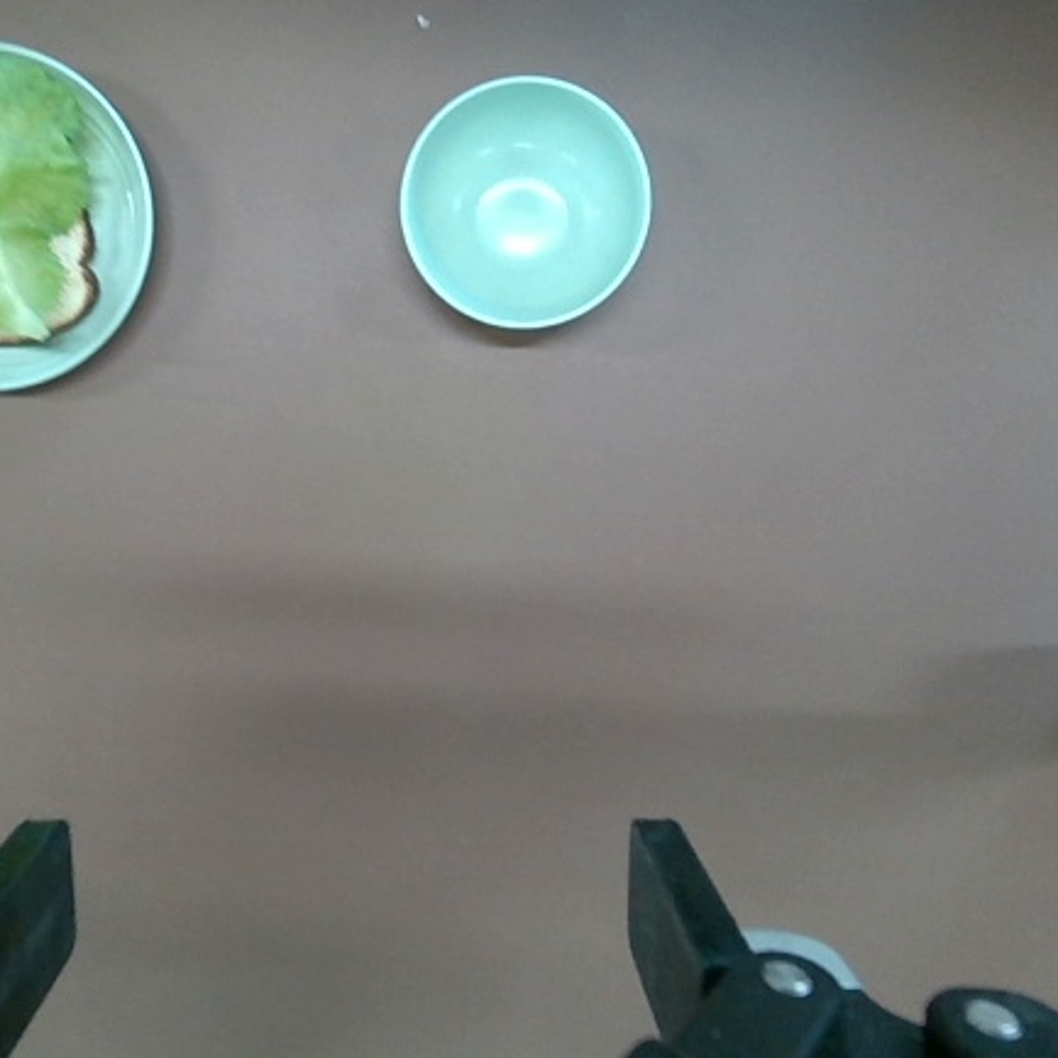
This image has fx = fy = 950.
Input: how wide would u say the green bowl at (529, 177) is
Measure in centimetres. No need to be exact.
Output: I'd estimate 14 centimetres.
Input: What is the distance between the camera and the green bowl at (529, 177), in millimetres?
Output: 548 millimetres, roughly.
